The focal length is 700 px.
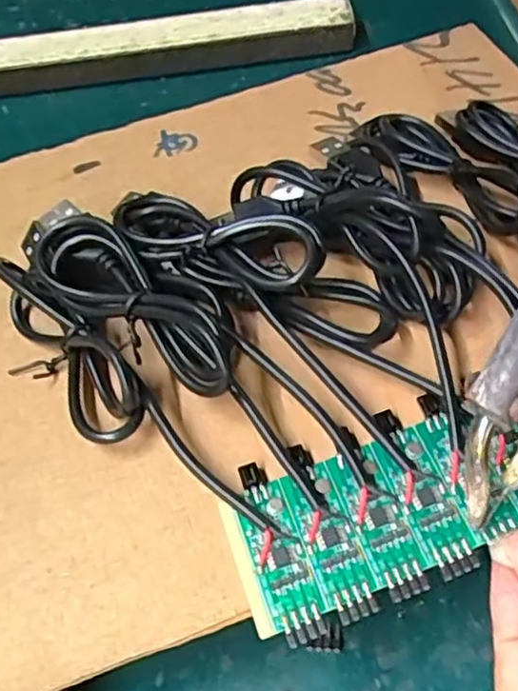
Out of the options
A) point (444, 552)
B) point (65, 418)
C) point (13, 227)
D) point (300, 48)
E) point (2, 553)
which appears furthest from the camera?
point (300, 48)

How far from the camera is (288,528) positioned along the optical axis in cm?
18.2

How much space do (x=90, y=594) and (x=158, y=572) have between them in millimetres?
17

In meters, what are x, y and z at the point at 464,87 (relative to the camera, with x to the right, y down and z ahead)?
(0.085, -0.107, 0.281)

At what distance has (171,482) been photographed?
0.647 feet

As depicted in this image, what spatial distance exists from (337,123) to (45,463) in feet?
0.559

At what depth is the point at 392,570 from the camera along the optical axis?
0.560 ft

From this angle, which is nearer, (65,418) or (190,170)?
(65,418)

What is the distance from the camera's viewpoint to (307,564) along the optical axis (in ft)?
0.576

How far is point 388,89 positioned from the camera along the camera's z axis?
0.952 ft

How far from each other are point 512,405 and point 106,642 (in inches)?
4.45

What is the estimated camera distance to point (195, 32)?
36.9 cm

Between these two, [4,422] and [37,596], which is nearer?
[37,596]

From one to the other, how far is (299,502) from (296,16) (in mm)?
279

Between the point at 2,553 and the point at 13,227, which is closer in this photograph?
the point at 2,553

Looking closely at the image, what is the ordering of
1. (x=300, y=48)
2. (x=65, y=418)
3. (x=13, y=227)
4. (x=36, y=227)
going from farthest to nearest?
1. (x=300, y=48)
2. (x=13, y=227)
3. (x=36, y=227)
4. (x=65, y=418)

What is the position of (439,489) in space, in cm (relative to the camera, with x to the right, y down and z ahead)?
(4.8, 3.8, 18.1)

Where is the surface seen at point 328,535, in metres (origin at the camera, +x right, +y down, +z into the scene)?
(0.018, 0.049, 0.179)

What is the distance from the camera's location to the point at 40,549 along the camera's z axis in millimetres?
193

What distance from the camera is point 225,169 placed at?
0.274 meters

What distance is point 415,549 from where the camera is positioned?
0.173 meters

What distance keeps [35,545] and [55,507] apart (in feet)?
0.036

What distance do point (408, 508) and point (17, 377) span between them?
128 millimetres
